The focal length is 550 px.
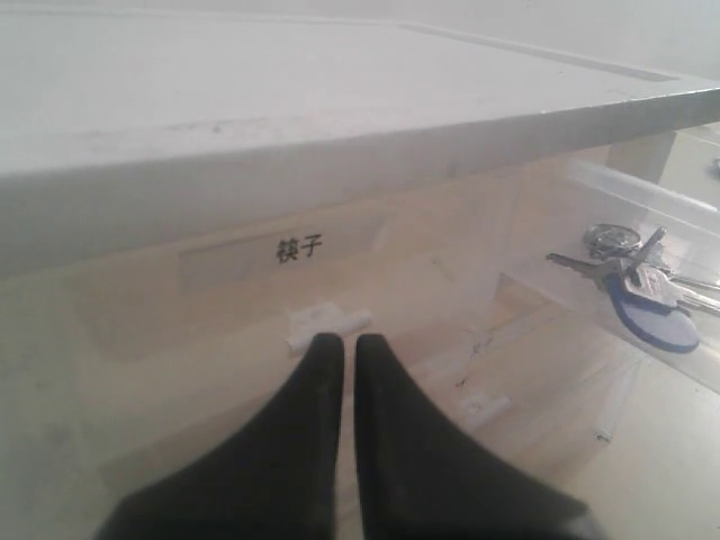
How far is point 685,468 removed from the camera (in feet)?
1.17

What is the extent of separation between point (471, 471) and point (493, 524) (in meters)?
0.01

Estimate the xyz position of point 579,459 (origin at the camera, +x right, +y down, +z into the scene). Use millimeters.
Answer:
(141, 136, 356)

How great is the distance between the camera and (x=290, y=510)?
5.3 centimetres

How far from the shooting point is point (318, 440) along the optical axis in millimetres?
73

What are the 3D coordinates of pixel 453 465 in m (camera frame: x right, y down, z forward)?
(0.011, 0.025, 0.064)

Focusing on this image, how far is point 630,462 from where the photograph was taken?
357 millimetres

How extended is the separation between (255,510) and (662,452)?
39.3cm

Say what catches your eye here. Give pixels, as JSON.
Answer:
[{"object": "keys", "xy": [636, 276]}, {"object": "bold black label", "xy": [300, 249]}]

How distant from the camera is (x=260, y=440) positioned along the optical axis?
0.238 feet

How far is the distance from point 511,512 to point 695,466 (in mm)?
386

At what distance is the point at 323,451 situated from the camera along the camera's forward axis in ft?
0.23

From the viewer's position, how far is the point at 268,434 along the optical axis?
7.4 cm

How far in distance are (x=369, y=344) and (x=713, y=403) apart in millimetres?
417

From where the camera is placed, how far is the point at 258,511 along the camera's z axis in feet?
0.17
